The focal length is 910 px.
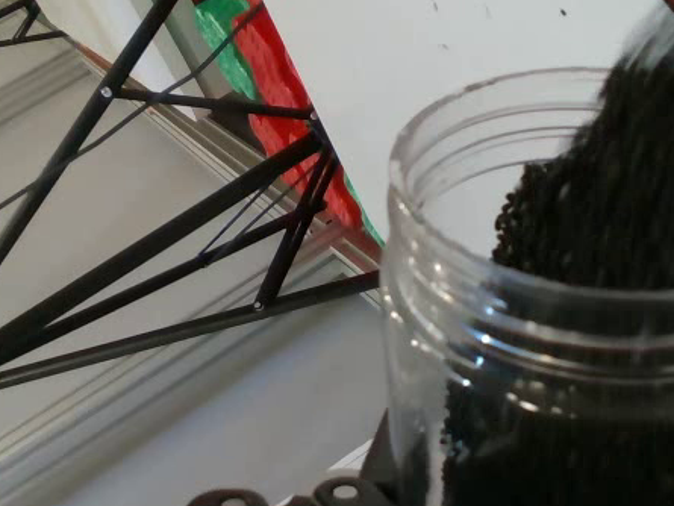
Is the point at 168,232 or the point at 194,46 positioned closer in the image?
the point at 168,232

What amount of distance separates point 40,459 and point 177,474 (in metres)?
0.176

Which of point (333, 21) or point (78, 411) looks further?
point (78, 411)

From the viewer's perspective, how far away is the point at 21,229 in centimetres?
90.6

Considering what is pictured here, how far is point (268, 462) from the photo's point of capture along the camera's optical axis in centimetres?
97.8

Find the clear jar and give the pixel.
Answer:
[592,364]

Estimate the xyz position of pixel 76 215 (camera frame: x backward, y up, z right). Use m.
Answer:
(-1.861, 0.074, -0.520)

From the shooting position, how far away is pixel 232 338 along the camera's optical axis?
1141 mm

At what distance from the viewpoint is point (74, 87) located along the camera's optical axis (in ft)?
9.396

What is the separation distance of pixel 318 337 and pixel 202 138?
68.4cm

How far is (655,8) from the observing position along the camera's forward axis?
32.1 centimetres

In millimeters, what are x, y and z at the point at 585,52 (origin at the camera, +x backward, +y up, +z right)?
(-376, 82, 101)

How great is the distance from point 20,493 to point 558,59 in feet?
2.904

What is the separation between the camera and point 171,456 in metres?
1.049

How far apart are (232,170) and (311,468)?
69.7 centimetres

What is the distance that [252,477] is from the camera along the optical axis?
38.20 inches

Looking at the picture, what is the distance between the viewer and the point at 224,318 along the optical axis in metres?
0.823

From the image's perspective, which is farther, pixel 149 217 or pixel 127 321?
pixel 149 217

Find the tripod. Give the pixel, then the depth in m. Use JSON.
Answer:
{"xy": [121, 256], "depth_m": 0.881}
